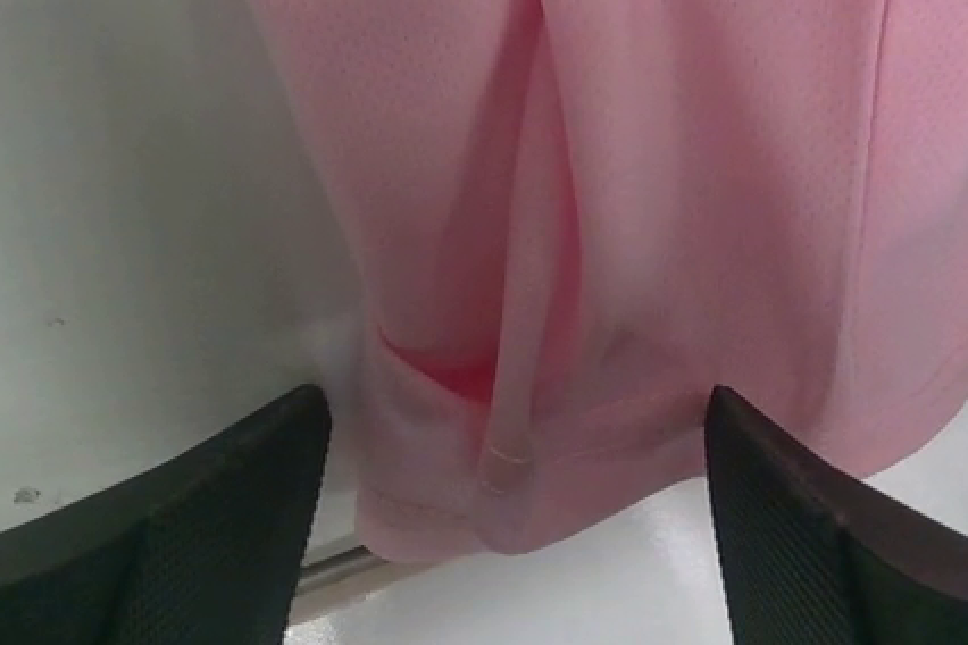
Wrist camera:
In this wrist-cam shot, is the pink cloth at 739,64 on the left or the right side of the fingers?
right

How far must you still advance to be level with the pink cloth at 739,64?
1.3 cm

